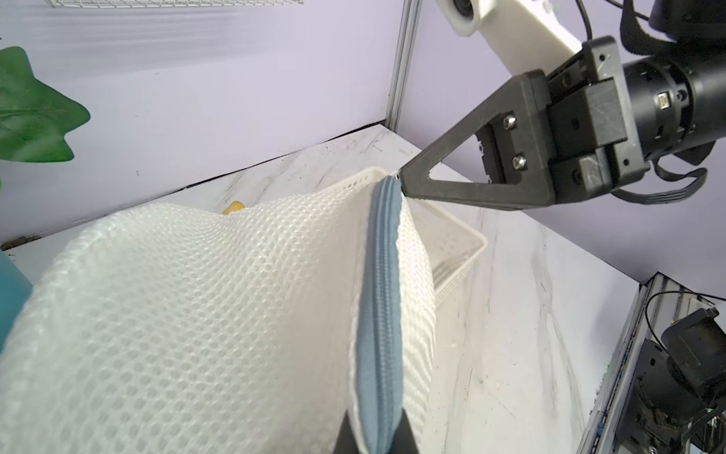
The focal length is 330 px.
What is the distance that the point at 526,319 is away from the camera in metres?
0.53

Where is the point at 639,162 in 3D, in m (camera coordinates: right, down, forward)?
(0.126, -0.027, 0.145)

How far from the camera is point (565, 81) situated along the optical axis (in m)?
0.17

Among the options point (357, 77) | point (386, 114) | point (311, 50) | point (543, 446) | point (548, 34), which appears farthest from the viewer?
point (386, 114)

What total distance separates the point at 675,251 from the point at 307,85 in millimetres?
805

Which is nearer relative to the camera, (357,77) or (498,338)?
(498,338)

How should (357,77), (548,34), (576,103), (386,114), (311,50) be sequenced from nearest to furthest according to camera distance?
(576,103)
(548,34)
(311,50)
(357,77)
(386,114)

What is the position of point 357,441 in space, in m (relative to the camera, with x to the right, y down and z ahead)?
(-0.001, 0.042, 0.069)

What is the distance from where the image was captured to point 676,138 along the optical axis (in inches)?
6.86

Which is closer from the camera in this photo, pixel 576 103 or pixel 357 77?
pixel 576 103

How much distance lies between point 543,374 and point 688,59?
410mm

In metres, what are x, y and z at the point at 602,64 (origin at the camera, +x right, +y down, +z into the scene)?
(0.107, -0.068, 0.145)

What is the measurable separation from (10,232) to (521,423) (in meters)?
0.73

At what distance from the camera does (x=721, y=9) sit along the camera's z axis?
6.08 inches

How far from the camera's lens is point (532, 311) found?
54.1 cm

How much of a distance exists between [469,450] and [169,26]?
66.5cm

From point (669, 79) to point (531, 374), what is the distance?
0.40m

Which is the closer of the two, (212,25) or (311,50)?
(212,25)

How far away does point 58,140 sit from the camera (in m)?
0.23

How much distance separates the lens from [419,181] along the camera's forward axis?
0.18m

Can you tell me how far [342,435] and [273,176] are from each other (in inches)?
26.39

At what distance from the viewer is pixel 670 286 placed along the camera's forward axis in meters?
0.63

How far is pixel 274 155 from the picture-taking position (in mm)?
754
